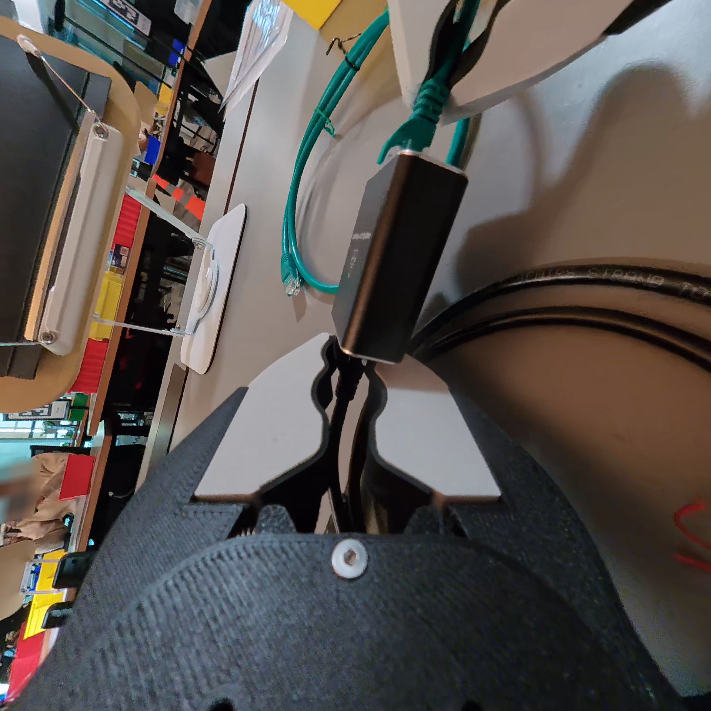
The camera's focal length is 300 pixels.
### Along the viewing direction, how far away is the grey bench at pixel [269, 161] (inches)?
About 13.6 in.

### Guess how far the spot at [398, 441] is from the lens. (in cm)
I'd estimate 7.5 cm.

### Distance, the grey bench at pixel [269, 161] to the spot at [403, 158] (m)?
I'd say 0.340 m.

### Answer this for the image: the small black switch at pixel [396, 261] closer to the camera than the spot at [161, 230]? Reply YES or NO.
YES

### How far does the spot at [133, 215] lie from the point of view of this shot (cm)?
I'd say 142.9 cm.

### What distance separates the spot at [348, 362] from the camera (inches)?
I'd estimate 4.7 in.

